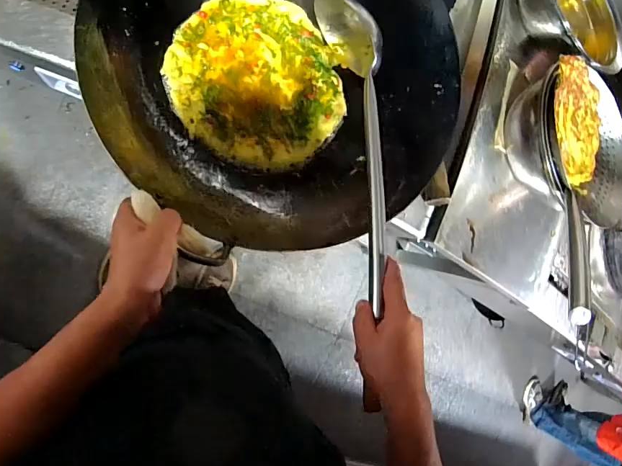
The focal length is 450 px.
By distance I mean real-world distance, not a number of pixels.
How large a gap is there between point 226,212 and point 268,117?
181mm

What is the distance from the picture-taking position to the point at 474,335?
189.4cm

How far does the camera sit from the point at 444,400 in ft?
6.101

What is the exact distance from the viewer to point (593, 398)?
2.199 m

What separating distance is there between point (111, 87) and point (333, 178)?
1.026 feet

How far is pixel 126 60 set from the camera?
1.533 ft

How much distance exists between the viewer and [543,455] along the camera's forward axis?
244.8 centimetres

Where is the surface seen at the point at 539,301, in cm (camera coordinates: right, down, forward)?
(52.6, 13.8, 90.9)

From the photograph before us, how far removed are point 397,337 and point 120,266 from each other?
268mm

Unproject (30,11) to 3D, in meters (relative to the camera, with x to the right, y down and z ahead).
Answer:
(-0.399, -0.354, 0.512)

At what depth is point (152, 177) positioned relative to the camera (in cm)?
44.0

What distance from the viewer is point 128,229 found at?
39.2 cm

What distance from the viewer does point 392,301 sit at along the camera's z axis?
44.5 centimetres

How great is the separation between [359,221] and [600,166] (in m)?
0.585

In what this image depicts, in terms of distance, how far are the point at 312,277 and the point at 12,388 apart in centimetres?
126.9

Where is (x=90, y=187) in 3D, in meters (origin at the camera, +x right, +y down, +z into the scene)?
(-0.665, -0.150, 1.239)

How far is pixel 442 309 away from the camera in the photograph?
1753 mm
